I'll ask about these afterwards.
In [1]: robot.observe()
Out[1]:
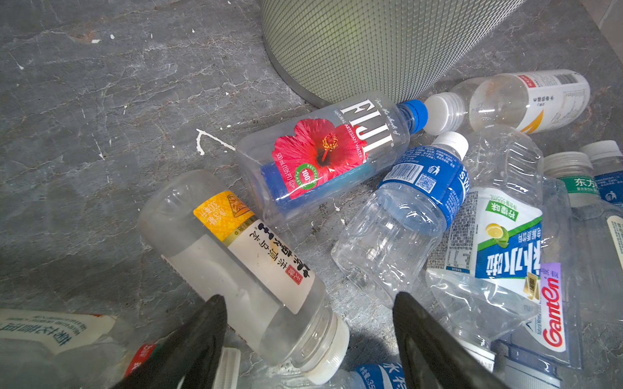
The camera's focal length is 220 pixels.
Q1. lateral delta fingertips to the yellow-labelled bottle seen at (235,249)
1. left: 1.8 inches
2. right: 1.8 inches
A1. 1

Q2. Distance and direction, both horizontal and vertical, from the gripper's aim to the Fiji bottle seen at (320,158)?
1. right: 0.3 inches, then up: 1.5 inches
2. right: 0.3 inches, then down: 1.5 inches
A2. 1

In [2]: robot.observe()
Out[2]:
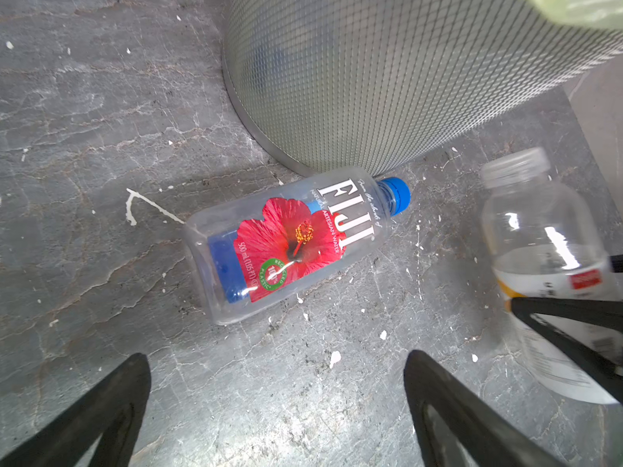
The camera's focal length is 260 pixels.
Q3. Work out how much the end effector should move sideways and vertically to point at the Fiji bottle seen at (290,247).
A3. right: 0.3 inches, then up: 0.5 inches

